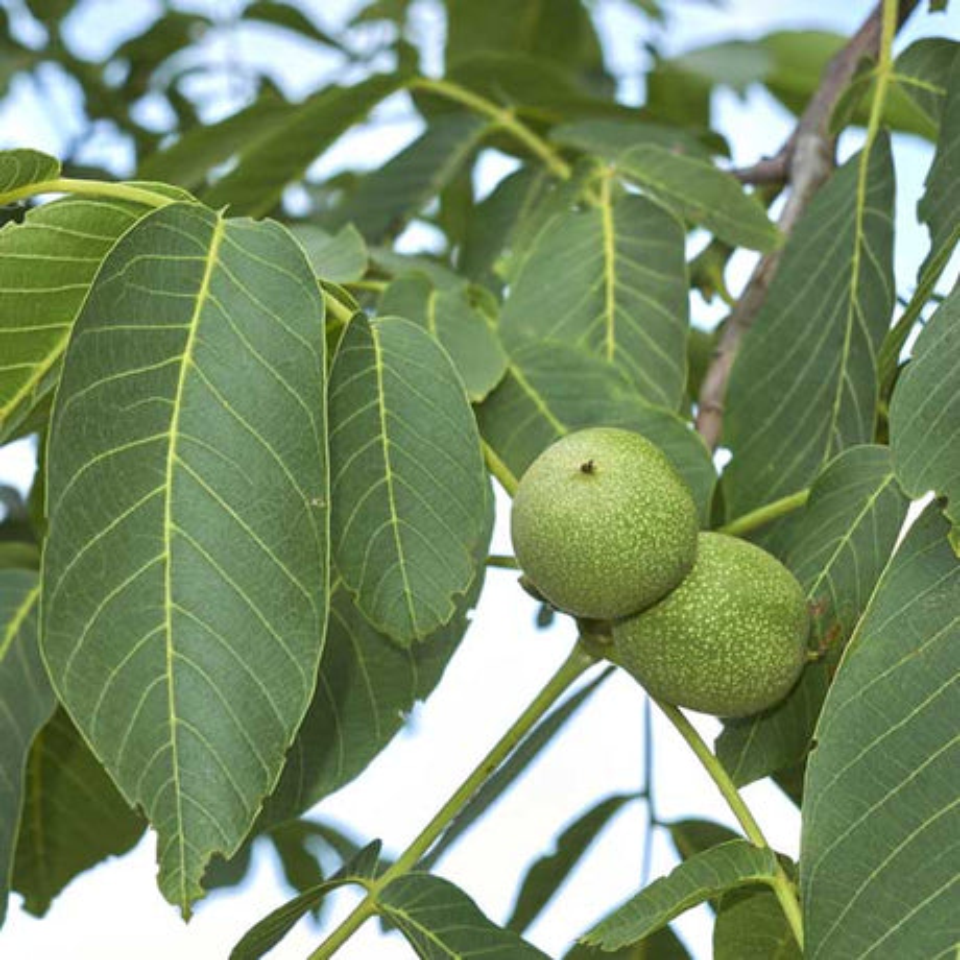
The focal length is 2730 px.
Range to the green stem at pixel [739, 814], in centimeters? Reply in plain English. The camera sees the green stem at pixel [739, 814] at a depth of 61.2 centimeters.
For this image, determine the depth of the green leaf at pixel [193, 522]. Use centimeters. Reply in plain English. By my estimate, the green leaf at pixel [193, 522] is 56.7 centimeters from the camera.
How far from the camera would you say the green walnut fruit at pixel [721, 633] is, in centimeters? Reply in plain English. The camera is separated from the green walnut fruit at pixel [721, 633] by 62.2 centimeters.
